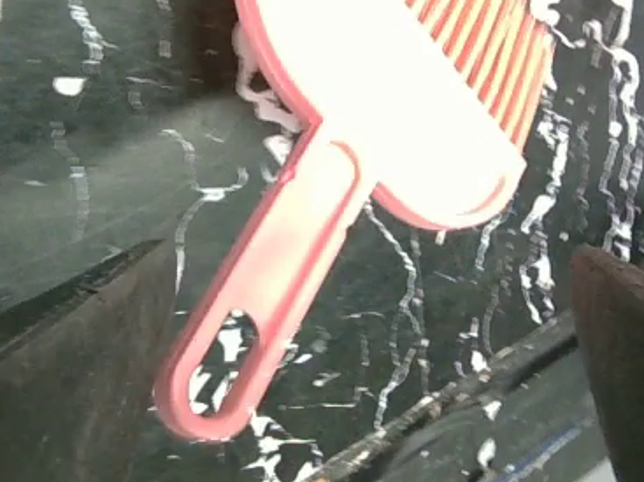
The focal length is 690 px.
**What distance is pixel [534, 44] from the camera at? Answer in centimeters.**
It's roughly 25.4 cm from the lens.

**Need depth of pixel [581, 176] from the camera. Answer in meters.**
About 0.331 m from the camera.

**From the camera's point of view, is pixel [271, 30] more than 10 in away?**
no

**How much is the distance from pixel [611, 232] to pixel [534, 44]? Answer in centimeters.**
My estimate is 15.3 cm.

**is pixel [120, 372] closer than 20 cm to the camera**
yes

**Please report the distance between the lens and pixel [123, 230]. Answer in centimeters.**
Roughly 21.9 cm.

